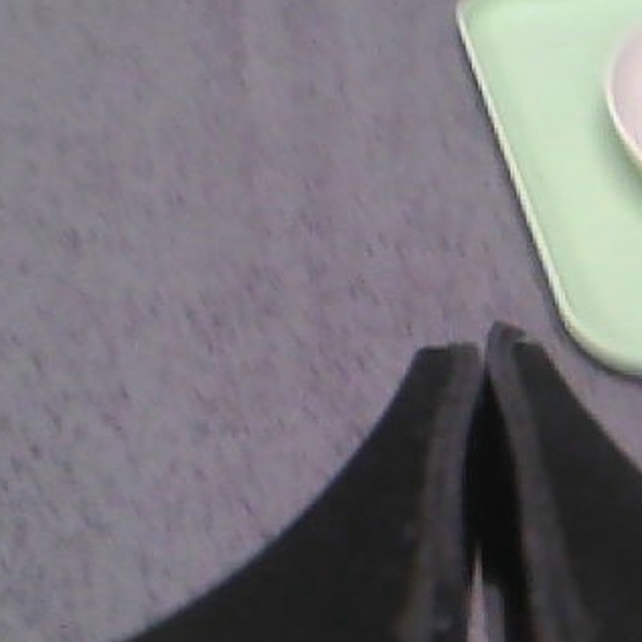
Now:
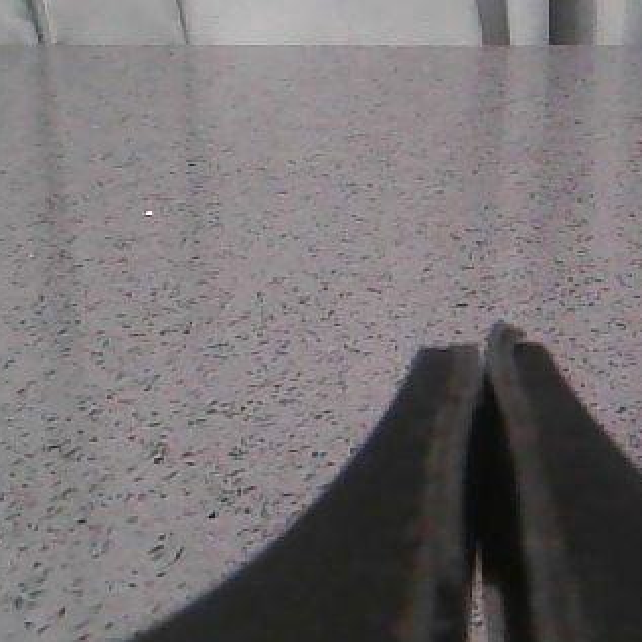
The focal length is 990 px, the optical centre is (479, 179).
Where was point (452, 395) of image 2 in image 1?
on the gripper
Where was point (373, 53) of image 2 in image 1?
out of view
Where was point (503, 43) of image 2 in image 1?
out of view
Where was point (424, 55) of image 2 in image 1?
out of view
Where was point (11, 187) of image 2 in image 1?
out of view
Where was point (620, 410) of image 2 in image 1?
hidden
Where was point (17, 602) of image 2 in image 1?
out of view
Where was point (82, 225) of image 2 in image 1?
out of view
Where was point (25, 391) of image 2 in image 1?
out of view
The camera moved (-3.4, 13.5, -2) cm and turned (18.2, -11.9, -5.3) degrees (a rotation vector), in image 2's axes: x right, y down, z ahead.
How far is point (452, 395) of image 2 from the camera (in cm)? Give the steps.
Match in image 1: it moves with the camera, so can't triangulate
Depth by eye ≈ 10.4 cm
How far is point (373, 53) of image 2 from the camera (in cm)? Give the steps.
Match in image 1: out of view, so can't triangulate
Depth by eye ≈ 63.7 cm
